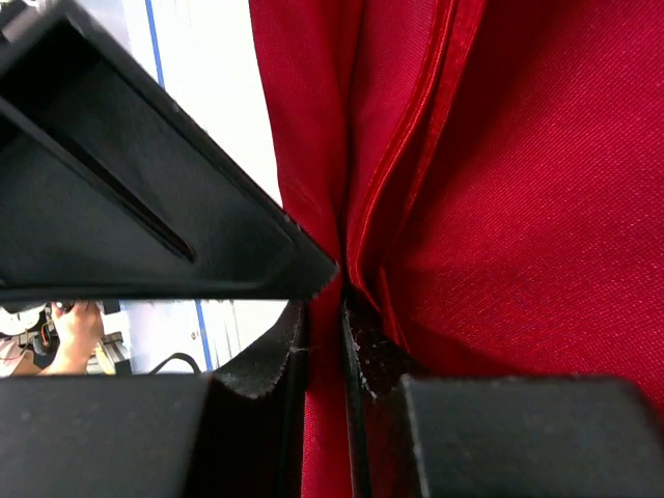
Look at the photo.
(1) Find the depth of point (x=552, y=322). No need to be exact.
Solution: 0.11 metres
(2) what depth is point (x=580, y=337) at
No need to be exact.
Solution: 0.10 metres
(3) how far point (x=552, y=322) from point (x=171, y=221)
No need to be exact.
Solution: 0.10 metres
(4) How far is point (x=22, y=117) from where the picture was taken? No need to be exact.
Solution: 0.08 metres
